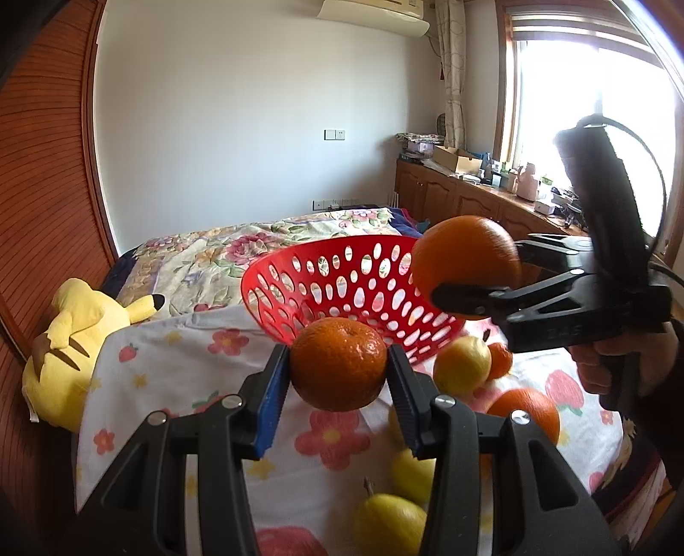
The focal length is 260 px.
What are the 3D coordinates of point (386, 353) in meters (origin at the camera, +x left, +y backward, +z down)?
(-0.021, -0.116, 0.032)

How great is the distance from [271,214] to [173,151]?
969mm

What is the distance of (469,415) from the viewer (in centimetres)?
6.6

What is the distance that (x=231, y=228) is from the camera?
4.162 feet

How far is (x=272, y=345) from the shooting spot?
31.3 cm

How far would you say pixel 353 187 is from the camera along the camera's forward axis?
214.6cm

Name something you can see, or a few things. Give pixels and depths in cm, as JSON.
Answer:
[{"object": "empty red basket", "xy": [342, 282], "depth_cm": 38.1}, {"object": "mandarin", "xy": [339, 364], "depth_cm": 10.2}, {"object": "bed", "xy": [205, 257], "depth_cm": 102.6}]

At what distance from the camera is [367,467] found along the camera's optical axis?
0.632 feet

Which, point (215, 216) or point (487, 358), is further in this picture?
point (215, 216)

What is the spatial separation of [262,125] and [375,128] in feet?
2.983

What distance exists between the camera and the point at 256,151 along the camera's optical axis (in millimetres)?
1711

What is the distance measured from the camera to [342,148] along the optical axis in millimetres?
1915

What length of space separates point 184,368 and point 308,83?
6.639 feet

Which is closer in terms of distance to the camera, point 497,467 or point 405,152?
point 497,467

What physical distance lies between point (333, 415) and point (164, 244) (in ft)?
4.021

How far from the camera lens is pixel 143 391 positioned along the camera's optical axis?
0.228 meters

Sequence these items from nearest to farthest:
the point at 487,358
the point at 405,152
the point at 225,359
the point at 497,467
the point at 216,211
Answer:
the point at 497,467 → the point at 487,358 → the point at 225,359 → the point at 216,211 → the point at 405,152

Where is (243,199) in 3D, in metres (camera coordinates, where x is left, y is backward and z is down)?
(0.754, -1.882, -0.656)
